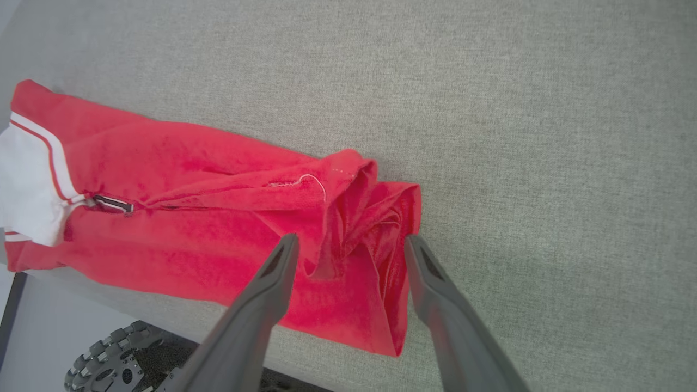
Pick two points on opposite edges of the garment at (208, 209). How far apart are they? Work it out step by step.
Real size ≈ 12.2 cm
Edges: (188, 298), (226, 131)
Size in pixels = √((226 - 188)² + (298 - 131)²) = 171 px
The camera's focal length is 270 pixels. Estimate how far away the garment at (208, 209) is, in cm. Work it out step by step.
Distance = focal length · real size / size in pixels = 270 · 12.2 / 171 = 19.3 cm
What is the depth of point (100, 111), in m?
0.24
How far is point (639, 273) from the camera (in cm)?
13.0
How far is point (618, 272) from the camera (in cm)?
13.3
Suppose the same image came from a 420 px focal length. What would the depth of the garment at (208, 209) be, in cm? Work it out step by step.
Distance = focal length · real size / size in pixels = 420 · 12.2 / 171 = 30.0 cm
